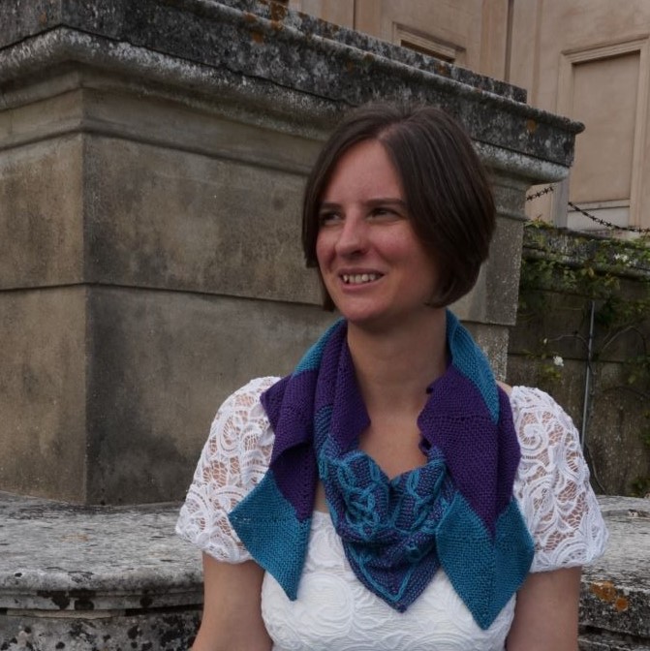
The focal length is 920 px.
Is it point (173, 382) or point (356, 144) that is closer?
point (356, 144)

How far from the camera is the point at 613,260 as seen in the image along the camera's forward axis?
4176mm

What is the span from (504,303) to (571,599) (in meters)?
1.70

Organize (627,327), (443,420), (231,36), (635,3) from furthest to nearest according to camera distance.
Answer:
(635,3) > (627,327) > (231,36) > (443,420)

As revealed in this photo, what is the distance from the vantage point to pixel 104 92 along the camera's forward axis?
7.18 ft

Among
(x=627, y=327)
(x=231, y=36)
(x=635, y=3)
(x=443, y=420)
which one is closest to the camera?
(x=443, y=420)

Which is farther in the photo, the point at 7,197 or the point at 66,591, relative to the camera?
the point at 7,197

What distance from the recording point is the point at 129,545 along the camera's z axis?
5.96 ft

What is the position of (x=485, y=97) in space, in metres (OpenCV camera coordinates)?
(0.49, -0.70, 2.83)

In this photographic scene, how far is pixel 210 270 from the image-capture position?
7.95ft

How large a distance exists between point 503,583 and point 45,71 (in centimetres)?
157

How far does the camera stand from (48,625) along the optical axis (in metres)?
1.57

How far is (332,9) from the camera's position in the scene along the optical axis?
8797 millimetres

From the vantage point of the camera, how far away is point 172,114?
2322 millimetres

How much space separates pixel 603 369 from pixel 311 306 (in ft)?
6.72

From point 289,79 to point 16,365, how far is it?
3.35 ft

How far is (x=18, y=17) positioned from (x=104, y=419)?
0.96m

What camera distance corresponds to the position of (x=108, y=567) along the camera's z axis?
162 cm

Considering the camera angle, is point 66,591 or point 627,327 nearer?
point 66,591

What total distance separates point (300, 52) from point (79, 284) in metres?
0.84

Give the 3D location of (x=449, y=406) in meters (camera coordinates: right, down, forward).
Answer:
(0.20, 0.13, 1.51)

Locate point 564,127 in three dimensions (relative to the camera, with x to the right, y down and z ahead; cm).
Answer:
(81, -67, 314)

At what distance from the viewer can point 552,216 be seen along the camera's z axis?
241 inches
